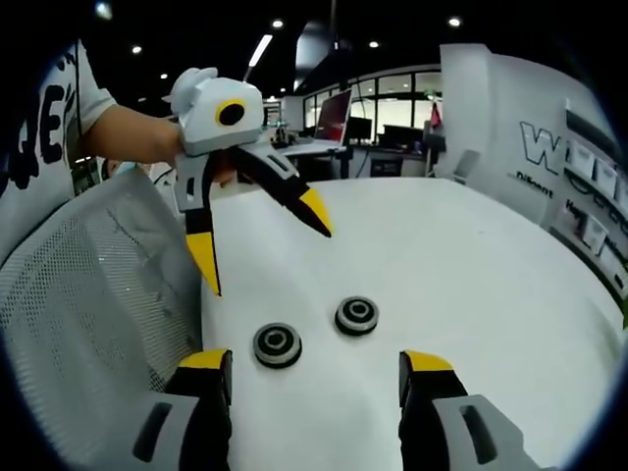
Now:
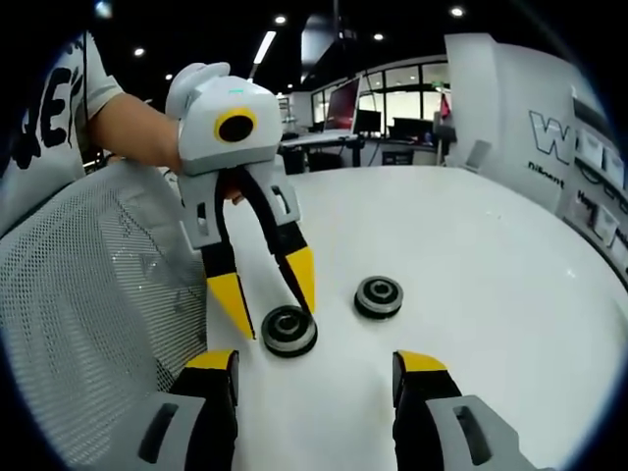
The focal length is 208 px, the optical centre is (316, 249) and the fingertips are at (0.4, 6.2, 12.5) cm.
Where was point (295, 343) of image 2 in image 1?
[282, 356]
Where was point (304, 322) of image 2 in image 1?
[290, 338]
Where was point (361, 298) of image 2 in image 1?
[341, 318]
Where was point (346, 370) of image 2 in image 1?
[328, 380]
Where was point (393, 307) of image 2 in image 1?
[370, 325]
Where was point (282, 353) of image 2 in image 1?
[270, 365]
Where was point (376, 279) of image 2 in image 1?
[355, 299]
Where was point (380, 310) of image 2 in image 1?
[357, 328]
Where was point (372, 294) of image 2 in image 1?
[350, 314]
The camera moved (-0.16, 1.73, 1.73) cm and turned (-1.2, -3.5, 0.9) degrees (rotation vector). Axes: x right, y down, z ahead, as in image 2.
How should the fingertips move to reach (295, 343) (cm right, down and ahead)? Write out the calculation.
In image 1: (282, 356)
Lens distortion: small
Corrected for the turn = (282, 356) rotated by (1.2, 3.5, -0.9) degrees = (297, 350)
Disparity in y = 350 − 343 = 7 px, too small to triangulate
Depth by eye ≈ 13.7 cm
Right of the camera ≈ -1.5 cm
Down from the camera ≈ 6.6 cm
Offset = (right, down, depth) − fingertips = (-1.5, 6.6, 13.7) − (0.4, 6.2, 12.5) = (-1.9, 0.4, 1.2) cm
Would the fingertips close on that exact spot? maybe
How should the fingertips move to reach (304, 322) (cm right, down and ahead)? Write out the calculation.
In image 1: (290, 338)
Lens distortion: too large to triangulate
Depth by eye ≈ 15.1 cm
Right of the camera ≈ -0.9 cm
Down from the camera ≈ 5.5 cm
Offset = (right, down, depth) − fingertips = (-0.9, 5.5, 15.1) − (0.4, 6.2, 12.5) = (-1.3, -0.7, 2.6) cm
Would the fingertips close on that exact spot? no
